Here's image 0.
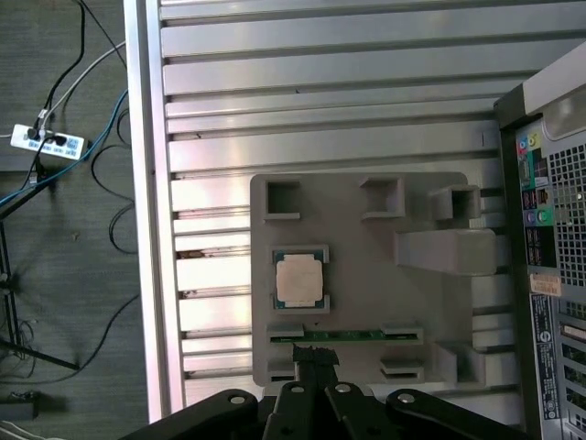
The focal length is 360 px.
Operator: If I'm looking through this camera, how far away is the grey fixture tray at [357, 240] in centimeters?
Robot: 35.7 cm
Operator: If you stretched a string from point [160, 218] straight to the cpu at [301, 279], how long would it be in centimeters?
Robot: 15.4 cm
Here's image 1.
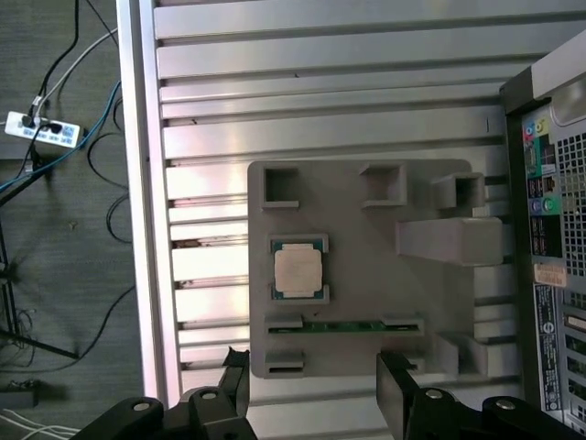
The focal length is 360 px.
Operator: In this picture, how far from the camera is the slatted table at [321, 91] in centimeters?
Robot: 35.7 cm
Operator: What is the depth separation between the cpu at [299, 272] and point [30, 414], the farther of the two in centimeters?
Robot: 84.7 cm
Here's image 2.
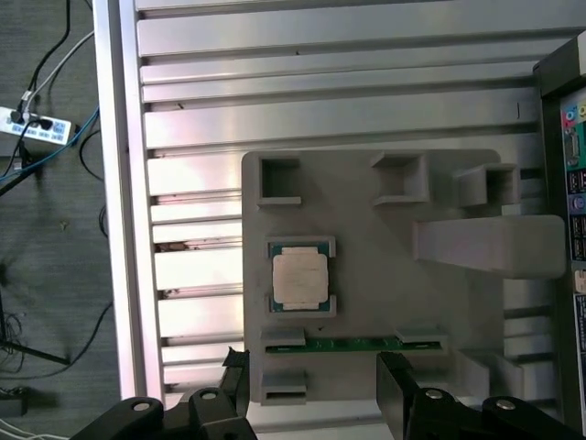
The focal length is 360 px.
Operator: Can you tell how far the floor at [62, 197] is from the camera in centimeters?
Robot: 112.4 cm
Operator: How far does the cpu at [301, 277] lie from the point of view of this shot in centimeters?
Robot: 28.5 cm
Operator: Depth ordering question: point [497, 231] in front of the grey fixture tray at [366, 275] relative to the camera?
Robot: yes
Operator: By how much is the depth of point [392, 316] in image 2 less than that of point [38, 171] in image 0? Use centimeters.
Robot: 83.2 cm
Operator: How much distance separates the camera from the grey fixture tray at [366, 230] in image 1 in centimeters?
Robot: 34.8 cm
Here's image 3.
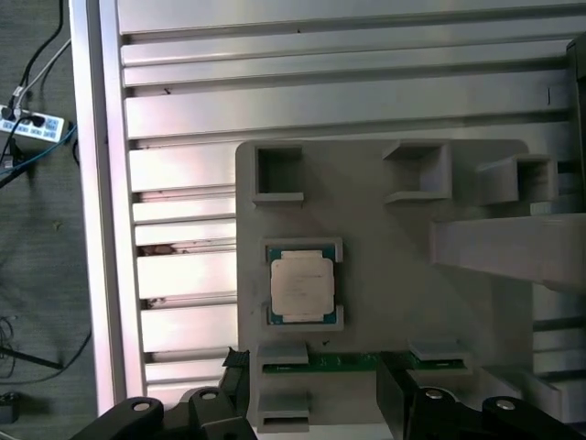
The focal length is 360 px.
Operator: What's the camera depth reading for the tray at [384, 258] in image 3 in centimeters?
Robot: 26.4 cm
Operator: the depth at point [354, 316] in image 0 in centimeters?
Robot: 35.5 cm
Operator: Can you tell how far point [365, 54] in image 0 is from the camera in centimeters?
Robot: 37.2 cm
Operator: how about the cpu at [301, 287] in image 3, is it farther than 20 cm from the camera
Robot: yes
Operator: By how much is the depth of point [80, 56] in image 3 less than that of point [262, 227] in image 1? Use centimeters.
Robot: 7.8 cm
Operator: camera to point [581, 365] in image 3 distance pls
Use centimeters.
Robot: 27.3 cm
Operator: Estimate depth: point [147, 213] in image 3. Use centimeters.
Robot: 27.0 cm
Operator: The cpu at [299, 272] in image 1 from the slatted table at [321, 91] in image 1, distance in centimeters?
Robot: 17.6 cm
